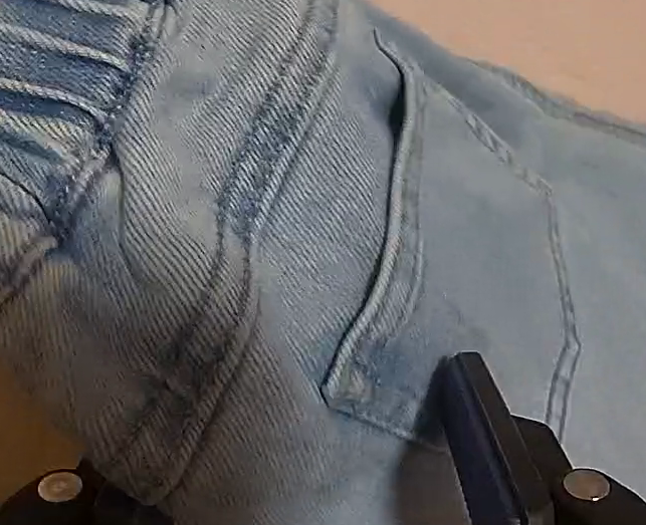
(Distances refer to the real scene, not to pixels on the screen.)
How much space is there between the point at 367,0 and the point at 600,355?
0.157 m

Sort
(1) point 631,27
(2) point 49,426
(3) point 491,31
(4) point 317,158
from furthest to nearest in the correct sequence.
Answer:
(1) point 631,27 > (3) point 491,31 > (2) point 49,426 > (4) point 317,158

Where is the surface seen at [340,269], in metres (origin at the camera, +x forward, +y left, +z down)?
(0.103, -0.003, 0.001)

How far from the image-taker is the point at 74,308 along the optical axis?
7.8 cm

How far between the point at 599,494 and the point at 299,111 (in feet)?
0.257

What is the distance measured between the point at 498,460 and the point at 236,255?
4.7 cm

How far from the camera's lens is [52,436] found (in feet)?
0.448

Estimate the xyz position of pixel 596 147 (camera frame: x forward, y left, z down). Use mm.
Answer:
(226, -109, -44)

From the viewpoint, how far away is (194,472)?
0.082 metres

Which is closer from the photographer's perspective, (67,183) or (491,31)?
(67,183)

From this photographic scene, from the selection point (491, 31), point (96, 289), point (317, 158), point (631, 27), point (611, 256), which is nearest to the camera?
point (96, 289)

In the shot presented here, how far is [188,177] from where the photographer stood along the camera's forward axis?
88 mm

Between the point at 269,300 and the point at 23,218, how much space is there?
3.7cm

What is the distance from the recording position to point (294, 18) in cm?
11.0

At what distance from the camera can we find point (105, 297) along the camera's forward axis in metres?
0.079

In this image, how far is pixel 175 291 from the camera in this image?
0.081 metres

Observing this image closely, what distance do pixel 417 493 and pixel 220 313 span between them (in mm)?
52

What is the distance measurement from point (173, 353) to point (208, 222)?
1.9 centimetres

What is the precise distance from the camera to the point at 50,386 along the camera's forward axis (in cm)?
7.9

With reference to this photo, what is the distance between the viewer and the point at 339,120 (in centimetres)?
11.1

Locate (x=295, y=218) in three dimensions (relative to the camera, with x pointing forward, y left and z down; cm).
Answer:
(10.0, 0.4, -0.7)

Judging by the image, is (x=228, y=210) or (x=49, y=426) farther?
(x=49, y=426)

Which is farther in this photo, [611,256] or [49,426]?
[611,256]
